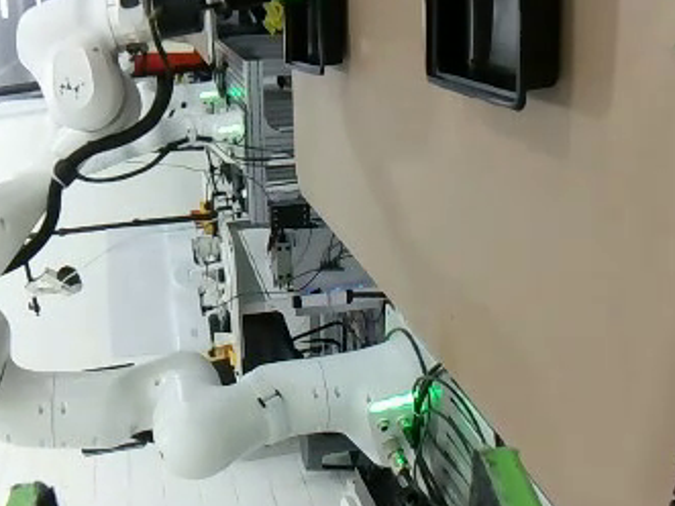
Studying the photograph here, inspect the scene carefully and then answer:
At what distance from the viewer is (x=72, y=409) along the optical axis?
96.7 cm

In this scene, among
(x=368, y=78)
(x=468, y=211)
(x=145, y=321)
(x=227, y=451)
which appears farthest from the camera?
(x=145, y=321)

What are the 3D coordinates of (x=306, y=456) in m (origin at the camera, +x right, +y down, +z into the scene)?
(-0.162, 1.106, 3.924)

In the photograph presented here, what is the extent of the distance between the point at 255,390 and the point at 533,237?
631 mm

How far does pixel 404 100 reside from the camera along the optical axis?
0.634 metres

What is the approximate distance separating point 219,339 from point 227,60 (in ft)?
3.650

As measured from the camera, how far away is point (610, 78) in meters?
0.344

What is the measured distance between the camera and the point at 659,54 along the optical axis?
30.4 cm

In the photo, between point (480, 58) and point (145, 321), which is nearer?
point (480, 58)

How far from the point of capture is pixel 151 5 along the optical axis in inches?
31.17

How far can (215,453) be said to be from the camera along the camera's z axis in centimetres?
95.0

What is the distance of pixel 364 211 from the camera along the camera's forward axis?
78.0cm

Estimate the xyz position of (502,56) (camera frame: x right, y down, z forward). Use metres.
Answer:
(0.105, -0.125, 0.450)

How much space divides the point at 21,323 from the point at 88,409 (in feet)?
7.144

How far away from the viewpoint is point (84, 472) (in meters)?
3.800

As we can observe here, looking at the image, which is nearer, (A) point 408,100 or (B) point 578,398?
(B) point 578,398

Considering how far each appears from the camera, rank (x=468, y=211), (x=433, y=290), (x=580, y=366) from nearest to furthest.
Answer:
(x=580, y=366)
(x=468, y=211)
(x=433, y=290)

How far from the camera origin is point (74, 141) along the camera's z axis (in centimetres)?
91.2

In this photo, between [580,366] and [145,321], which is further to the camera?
[145,321]

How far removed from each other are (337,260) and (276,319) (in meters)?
0.491

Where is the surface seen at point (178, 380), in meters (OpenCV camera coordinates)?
(-0.221, 0.177, 1.000)

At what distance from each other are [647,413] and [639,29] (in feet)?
0.601

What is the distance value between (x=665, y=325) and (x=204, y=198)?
2981 millimetres
